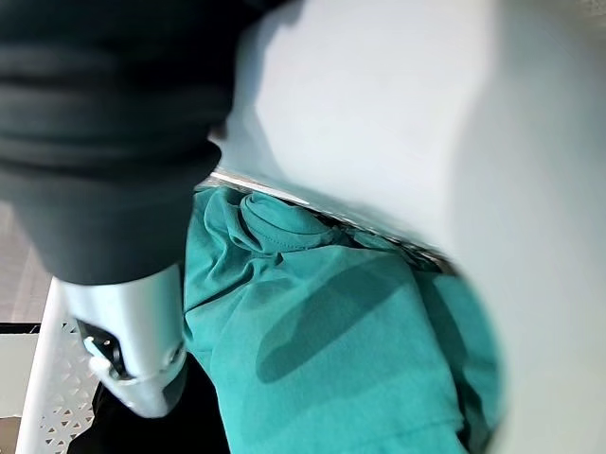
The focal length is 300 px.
Prompt: Tell me how far into the scene the surface at (491, 288) sits, measured from the camera. (in mm)
Response: approximately 91 mm

Prompt: The surface at (465, 115) vs the surface at (543, 346): is the first one nearer the camera? True or false?
Response: true

Prompt: Give the depth of the surface at (579, 187) relative to the camera. (in mm)
Response: approximately 68 mm

Prompt: distance from camera to the surface at (335, 101), in mm?
Response: approximately 66 mm

Prompt: How much distance separates the camera from the surface at (580, 286), in mm?
Response: approximately 80 mm

Prompt: i need the depth for the surface at (422, 161)
(in mm)
Response: approximately 71 mm

Prompt: Q: distance between the surface at (465, 115) and the surface at (491, 288), in mm?
Response: approximately 55 mm

